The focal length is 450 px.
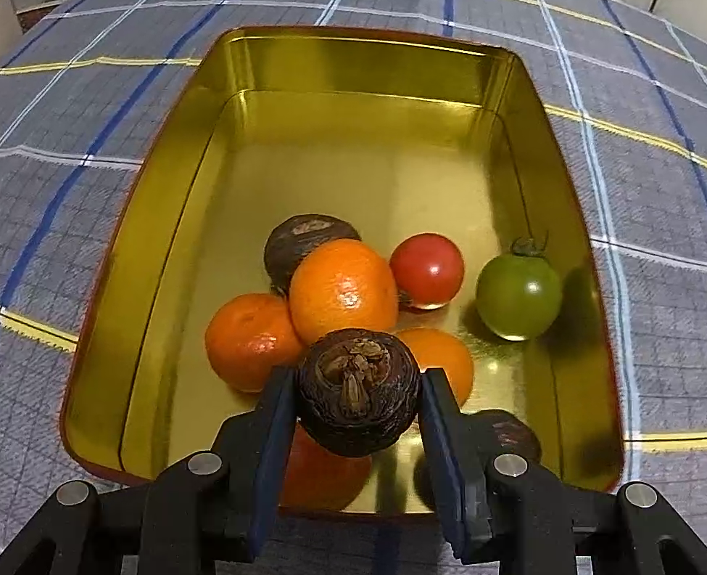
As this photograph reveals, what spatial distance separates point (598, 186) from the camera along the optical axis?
23.9 centimetres

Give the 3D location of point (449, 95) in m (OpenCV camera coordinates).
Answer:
(0.061, -0.120, 0.258)

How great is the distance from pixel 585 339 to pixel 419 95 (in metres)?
0.184

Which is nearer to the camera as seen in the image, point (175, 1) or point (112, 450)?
point (112, 450)

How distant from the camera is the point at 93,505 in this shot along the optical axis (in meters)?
0.064

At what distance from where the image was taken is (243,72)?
24.4 centimetres

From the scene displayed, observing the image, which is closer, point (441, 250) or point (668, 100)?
point (441, 250)

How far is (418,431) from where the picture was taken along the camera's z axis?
0.165 m

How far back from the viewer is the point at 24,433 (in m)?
0.152

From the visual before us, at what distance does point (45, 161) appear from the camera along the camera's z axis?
0.233 meters

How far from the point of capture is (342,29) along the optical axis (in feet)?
0.735

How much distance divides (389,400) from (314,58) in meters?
0.212

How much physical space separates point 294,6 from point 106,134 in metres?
0.206

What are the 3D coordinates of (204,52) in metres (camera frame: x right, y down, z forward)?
(-0.115, -0.178, 0.293)

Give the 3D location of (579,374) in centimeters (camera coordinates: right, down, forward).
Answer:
(8.6, 3.4, 15.2)

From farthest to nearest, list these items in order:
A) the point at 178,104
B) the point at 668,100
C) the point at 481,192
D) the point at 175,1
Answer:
the point at 175,1, the point at 668,100, the point at 481,192, the point at 178,104

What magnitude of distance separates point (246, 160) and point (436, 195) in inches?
4.10

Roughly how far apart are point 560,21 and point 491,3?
0.075 m

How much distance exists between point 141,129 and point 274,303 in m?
0.173

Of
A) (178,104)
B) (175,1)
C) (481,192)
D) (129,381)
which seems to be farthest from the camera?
(175,1)

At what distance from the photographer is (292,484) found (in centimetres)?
13.3

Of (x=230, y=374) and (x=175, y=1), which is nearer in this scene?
(x=230, y=374)

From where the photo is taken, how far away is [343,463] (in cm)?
14.6
